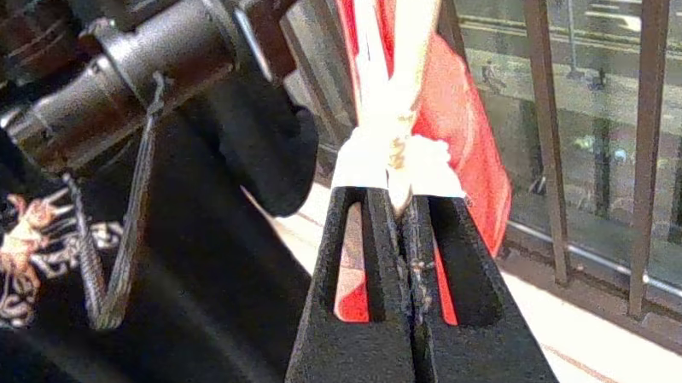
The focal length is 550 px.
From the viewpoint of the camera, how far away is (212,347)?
57.1 centimetres

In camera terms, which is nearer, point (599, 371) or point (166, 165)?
point (166, 165)

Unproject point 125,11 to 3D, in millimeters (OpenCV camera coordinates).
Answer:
(-103, -86, 260)

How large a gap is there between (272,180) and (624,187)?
503 mm

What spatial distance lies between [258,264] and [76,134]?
0.348 meters

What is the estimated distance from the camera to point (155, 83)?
0.874 ft

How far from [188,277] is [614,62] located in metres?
0.525

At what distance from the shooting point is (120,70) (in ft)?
0.855

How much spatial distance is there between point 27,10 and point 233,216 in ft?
1.133

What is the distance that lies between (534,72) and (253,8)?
0.545 m

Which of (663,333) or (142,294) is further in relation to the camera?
(663,333)

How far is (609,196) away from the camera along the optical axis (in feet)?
2.626

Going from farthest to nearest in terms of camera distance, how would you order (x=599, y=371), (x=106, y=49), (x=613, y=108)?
1. (x=599, y=371)
2. (x=613, y=108)
3. (x=106, y=49)

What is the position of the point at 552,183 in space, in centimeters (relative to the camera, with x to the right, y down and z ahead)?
(31.6, -1.1, 83.0)

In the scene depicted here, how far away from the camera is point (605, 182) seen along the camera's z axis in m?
0.785

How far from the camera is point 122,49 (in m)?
0.260

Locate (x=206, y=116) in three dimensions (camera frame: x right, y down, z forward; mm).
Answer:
(-128, -70, 516)

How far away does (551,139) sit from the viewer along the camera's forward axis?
76.5 centimetres

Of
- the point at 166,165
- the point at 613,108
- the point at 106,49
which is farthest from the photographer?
the point at 613,108

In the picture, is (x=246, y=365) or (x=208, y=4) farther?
(x=246, y=365)

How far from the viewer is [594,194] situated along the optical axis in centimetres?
81.8

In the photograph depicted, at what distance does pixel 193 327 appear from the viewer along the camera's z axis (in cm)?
55.0

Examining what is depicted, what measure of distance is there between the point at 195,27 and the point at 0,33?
0.083 metres
